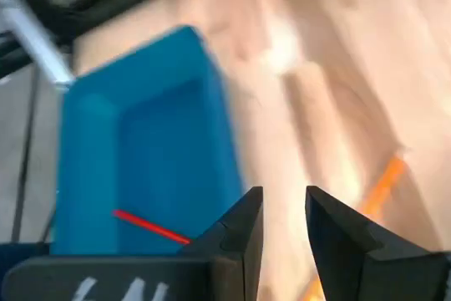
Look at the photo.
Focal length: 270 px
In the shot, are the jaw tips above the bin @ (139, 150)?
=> No.
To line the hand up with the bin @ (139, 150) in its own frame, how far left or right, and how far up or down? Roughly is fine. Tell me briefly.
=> You'd move 17 centimetres to the left and 6 centimetres down.
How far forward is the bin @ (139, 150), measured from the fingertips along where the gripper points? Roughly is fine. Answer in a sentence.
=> Only counting the approach direction, the bin @ (139, 150) is forward of the fingertip plane by 22 centimetres.
